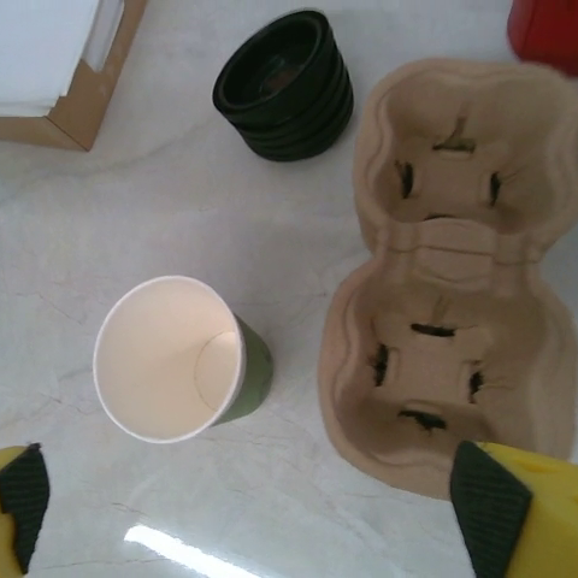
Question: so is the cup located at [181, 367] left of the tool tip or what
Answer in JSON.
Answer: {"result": true}

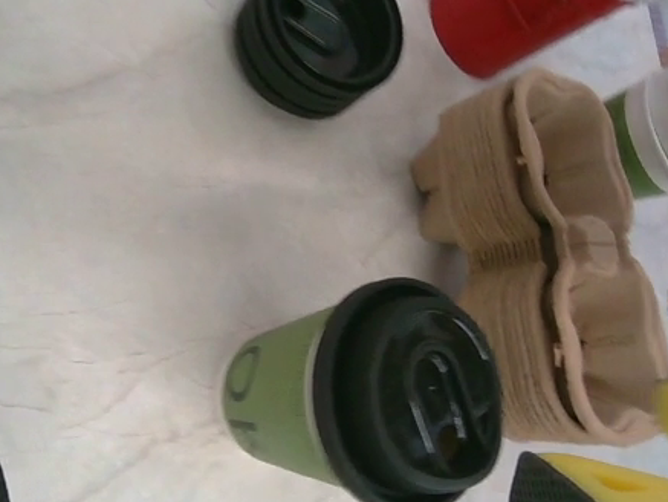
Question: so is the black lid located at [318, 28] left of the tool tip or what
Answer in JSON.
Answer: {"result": false}

